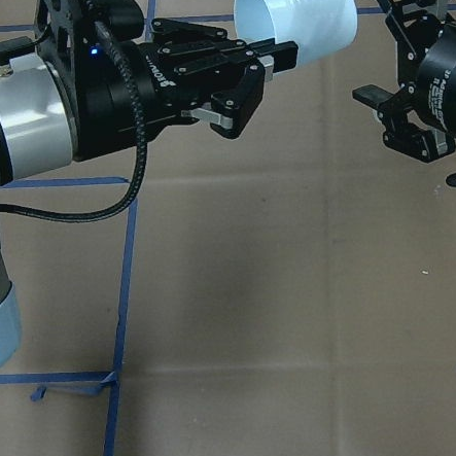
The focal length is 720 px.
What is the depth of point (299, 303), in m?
0.82
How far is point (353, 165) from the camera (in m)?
0.88
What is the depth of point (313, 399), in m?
0.77
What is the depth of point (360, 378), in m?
0.78
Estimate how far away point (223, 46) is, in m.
0.54
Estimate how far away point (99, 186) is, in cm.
89.5
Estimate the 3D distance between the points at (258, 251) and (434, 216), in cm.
21.2
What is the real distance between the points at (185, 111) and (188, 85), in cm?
1.9
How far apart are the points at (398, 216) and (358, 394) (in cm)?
21.1
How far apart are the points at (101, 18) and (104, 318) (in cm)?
50.5
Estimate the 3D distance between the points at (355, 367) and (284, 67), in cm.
37.8
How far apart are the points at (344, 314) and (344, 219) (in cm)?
11.5
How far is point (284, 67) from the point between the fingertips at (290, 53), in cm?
1.8
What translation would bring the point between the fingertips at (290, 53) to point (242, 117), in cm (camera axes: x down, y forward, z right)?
5.7, -6.2, -3.2
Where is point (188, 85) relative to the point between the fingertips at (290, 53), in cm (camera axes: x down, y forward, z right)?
3.5, -7.0, -6.8
